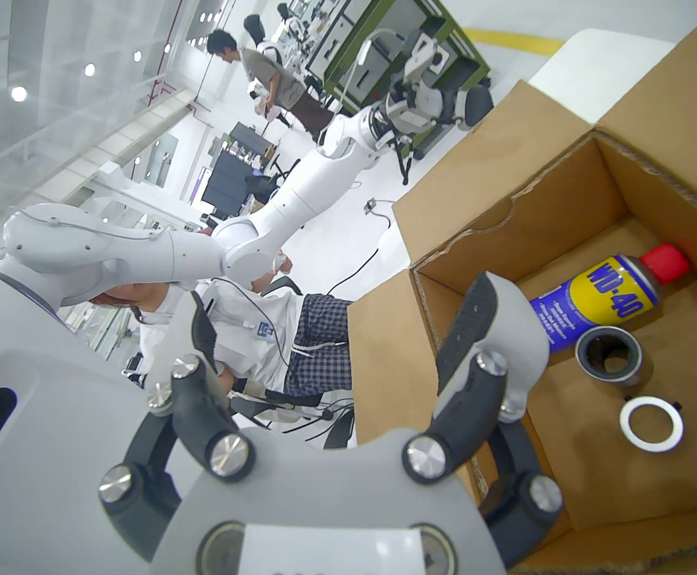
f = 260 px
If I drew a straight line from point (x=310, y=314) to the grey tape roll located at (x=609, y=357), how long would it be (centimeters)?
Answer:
81.9
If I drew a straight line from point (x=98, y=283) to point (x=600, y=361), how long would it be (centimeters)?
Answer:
64.5
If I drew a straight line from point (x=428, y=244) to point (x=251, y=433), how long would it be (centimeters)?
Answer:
31.9
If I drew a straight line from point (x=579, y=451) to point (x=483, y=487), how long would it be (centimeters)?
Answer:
15.3
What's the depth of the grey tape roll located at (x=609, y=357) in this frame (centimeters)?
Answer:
25.0
